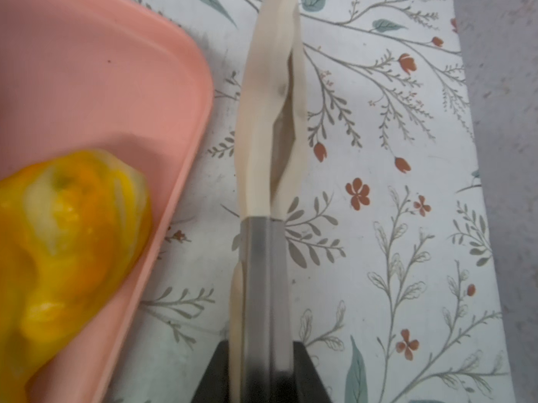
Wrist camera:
Input: left/right + up/down from the gripper axis to the tray located at column 76, row 87
Use a full sentence.
Output: Lining up the fingers on the tray located at column 76, row 87 means moving them 0.079 meters to the left and 0.082 meters up.
Input: Tell me how to nudge the arm so it's aiming right at the yellow twisted roll located at column 16, row 265. Use a full sentence.
Output: In the wrist camera view, aligning the jaws with the yellow twisted roll located at column 16, row 265 takes a move of 0.067 meters to the left and 0.043 meters up.
Input: How far ahead, along the approach direction, is the tray located at column 76, row 87 from the gripper fingers? Use a full sentence.
Output: Measured along the approach axis, the fingertips are short of the tray located at column 76, row 87 by 0.061 meters.
Input: What's the camera's distance to the yellow twisted roll located at column 16, row 265? Use a full sentence.
Output: The yellow twisted roll located at column 16, row 265 has a depth from the camera of 0.071 meters.
